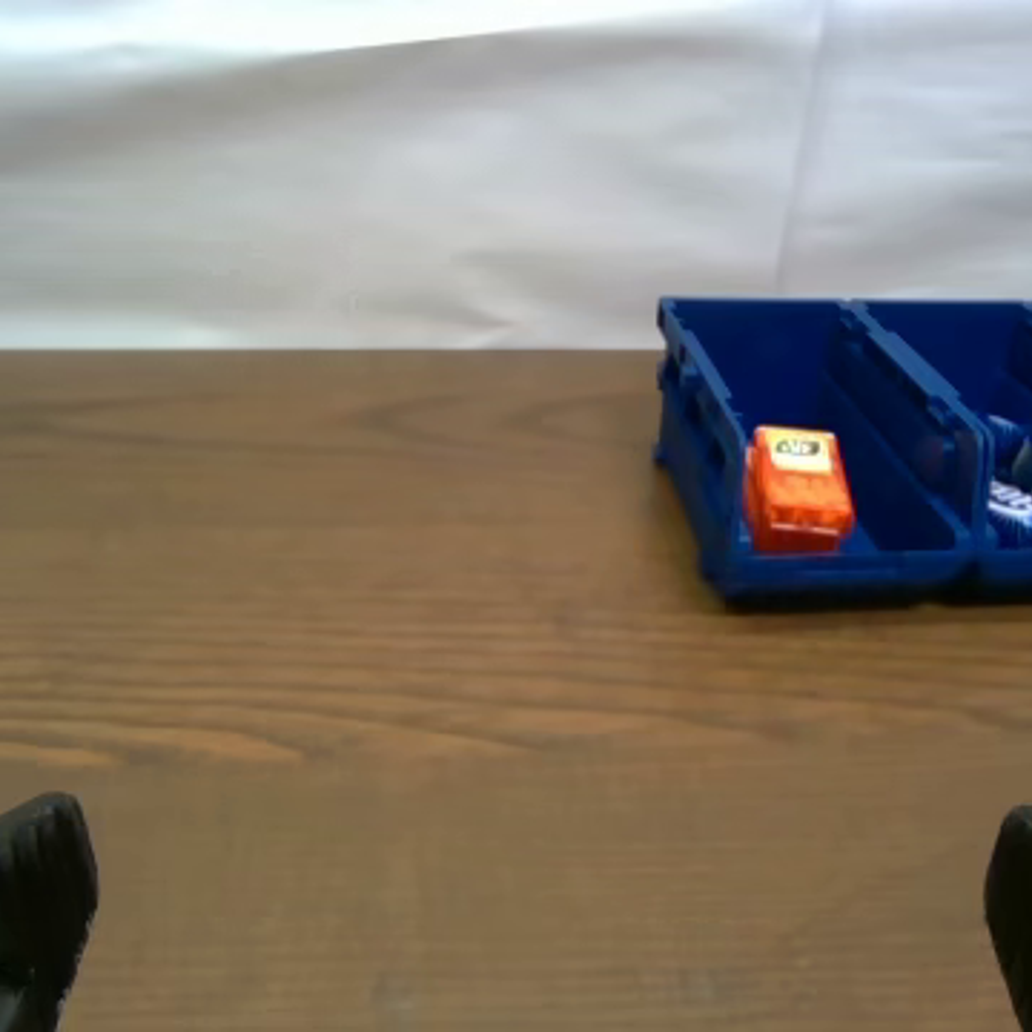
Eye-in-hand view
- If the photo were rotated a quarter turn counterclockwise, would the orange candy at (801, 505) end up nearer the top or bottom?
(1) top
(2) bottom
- 1
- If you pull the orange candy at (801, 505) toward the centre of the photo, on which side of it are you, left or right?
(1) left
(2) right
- 1
